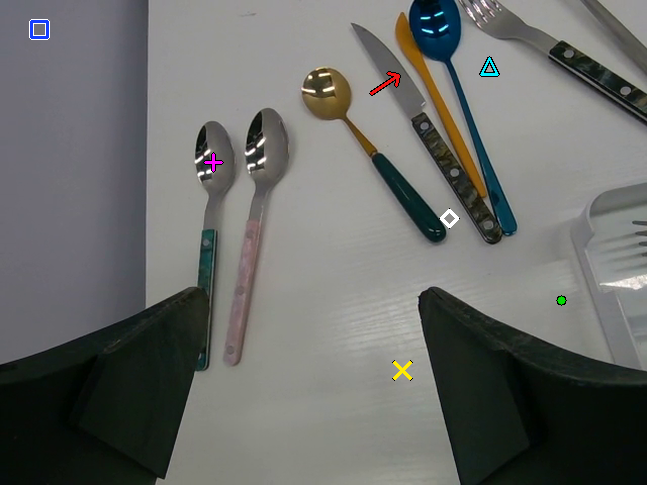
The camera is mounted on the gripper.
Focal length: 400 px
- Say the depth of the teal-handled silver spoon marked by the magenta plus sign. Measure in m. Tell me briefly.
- Approximately 0.340 m.
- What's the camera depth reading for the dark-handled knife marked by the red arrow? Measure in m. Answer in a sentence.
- I'd estimate 0.329 m.
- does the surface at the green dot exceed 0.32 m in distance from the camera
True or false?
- False
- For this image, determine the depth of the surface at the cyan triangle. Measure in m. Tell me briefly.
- About 0.307 m.
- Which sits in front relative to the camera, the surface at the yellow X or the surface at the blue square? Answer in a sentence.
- It looks like the surface at the yellow X is nearer.
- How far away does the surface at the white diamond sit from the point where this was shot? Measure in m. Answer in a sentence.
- Its depth is about 0.286 m.
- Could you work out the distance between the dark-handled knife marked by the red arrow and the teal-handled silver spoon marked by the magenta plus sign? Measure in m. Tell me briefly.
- 0.173 m or so.
